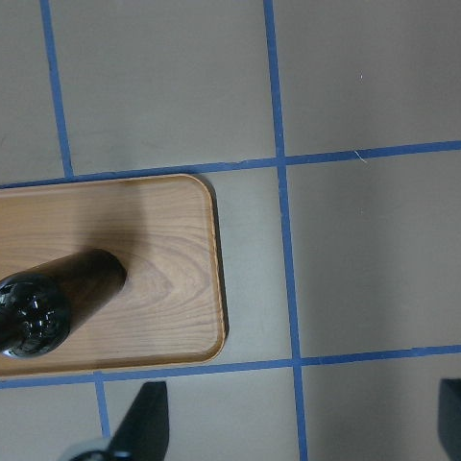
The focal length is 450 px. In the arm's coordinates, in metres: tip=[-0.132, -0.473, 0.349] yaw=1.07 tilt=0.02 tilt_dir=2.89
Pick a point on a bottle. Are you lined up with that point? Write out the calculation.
Bottle: at (52, 303)
Going straight down, the gripper lands at: (280, 254)
Gap right in the picture ≈ -0.189 m
Gap up in the picture ≈ -0.015 m
Picture right, in the arm's axes = (cos(yaw), sin(yaw)) = (cos(1.07), sin(1.07)) = (0.480, 0.877)
Picture up, in the arm's axes = (-sin(yaw), cos(yaw)) = (-0.877, 0.480)
Move = gap right · picture right + gap up · picture up = -0.189 · (0.480, 0.877) + (-0.015) · (-0.877, 0.480) = (-0.078, -0.173) m
New position = tip + move = (-0.132, -0.473) + (-0.078, -0.173) = (-0.210, -0.646) m
Distance to move = √((-0.078)² + (-0.173)²) = 0.190 m
Lined up (within 0.02 m)? 0.190 ≥ 0.02, so no
